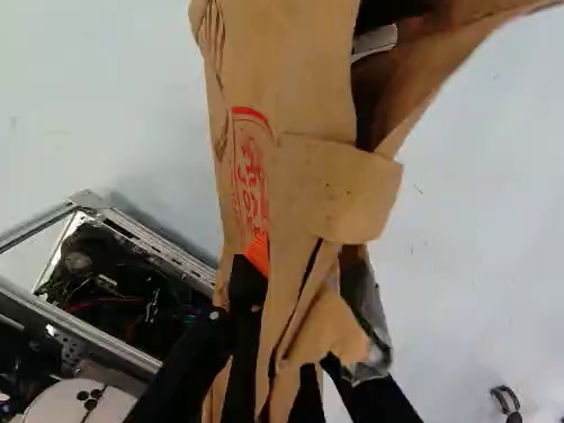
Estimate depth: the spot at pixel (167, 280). The range from the camera to the spot at pixel (167, 280) is 0.560m.
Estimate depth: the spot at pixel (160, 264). The range from the camera to the spot at pixel (160, 264) is 0.565m.
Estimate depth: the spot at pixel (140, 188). The range from the camera to the spot at pixel (140, 188) is 0.594m.
